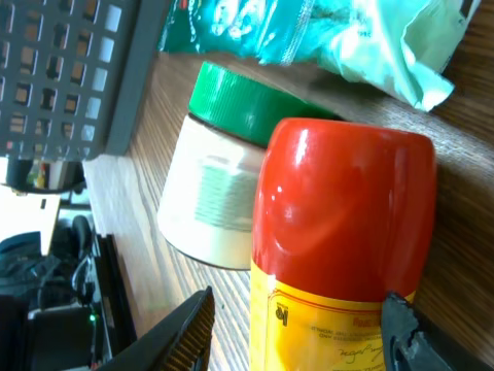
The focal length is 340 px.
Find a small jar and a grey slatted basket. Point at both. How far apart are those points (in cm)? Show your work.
Small jar: at (237, 108), depth ~ 13.0 cm
Grey slatted basket: at (57, 47), depth ~ 35.7 cm
Offset in the image plane ~ 26.4 cm
Depth offset = 35.7 - 13.0 = 22.7 cm
Total distance = sqrt(offset in the image plane**2 + depth offset**2) = sqrt(26.4**2 + 22.7**2) = 34.8 cm
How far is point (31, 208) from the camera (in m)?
2.316
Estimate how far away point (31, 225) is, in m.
2.363
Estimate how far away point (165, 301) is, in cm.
31.1
